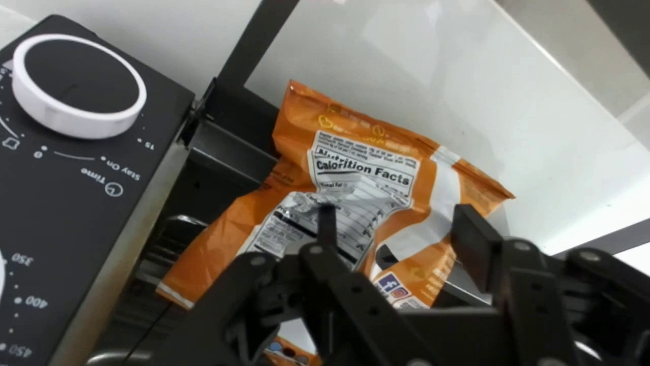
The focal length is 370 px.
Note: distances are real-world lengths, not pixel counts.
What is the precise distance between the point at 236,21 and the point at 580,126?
0.603ft

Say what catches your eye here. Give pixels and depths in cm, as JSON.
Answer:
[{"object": "knob", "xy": [78, 86], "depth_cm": 13.7}]

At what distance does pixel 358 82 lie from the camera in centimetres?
18.0

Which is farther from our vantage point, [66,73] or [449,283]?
[449,283]

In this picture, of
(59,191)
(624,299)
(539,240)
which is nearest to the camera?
(624,299)

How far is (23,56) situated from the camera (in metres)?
0.131

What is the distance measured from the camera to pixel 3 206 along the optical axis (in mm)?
118

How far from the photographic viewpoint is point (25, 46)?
13.3cm

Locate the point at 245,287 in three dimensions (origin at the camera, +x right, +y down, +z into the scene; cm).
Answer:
(-2.3, 2.8, 10.3)

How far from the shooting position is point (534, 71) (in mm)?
167

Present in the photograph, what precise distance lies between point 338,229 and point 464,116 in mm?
87

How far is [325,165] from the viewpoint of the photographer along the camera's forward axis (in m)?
0.170

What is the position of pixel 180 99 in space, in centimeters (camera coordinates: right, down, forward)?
(-7.5, -4.4, 19.0)

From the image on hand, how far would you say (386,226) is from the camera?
0.171m

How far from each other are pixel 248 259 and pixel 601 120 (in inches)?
7.07

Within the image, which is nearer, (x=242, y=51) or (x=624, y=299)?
(x=624, y=299)

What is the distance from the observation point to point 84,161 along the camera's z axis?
14.2 cm

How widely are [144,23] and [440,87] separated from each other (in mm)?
157
